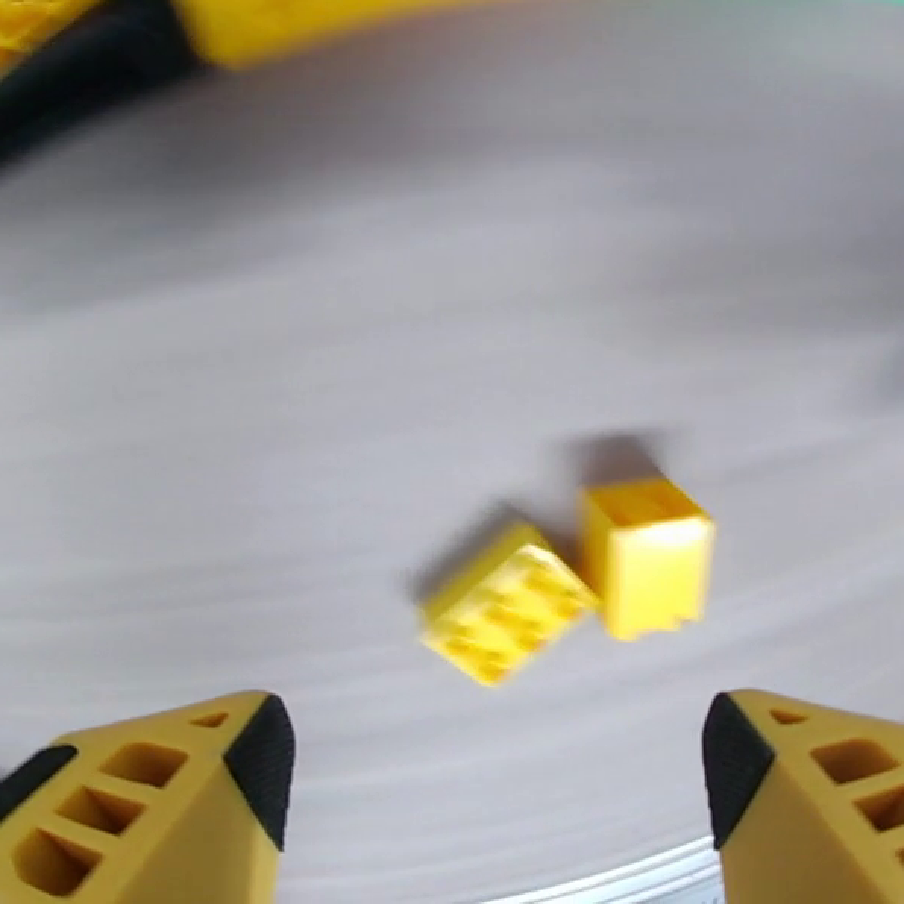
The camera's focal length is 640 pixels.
Can you tell me which way the gripper should slide sideways to avoid the black bin seen at (x=3, y=117)? Return JSON.
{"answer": "right"}
Left or right: which way does the upright brick seen at (x=643, y=555) travel to reach the black bin seen at (x=3, y=117) in this shot? Return JSON.
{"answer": "left"}
To get to the upright brick seen at (x=643, y=555), what vertical direction in the photo does the black bin seen at (x=3, y=117) need to move in? Return JSON.
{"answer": "down"}
compared to the black bin seen at (x=3, y=117), is the upright brick seen at (x=643, y=555) closer to or farther from the camera? Return JSON.
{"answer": "farther"}
Which direction, right or left, gets the upright brick seen at (x=643, y=555) over to the flat brick seen at (x=505, y=602)? Return JSON.
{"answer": "left"}
